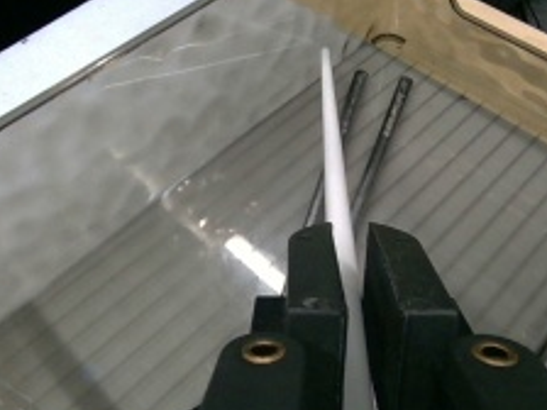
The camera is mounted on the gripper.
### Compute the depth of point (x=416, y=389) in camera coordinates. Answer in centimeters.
I'd say 7.3 cm.

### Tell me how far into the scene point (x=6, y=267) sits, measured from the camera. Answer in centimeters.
19.3 cm or so.

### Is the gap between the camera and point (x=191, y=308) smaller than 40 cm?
yes

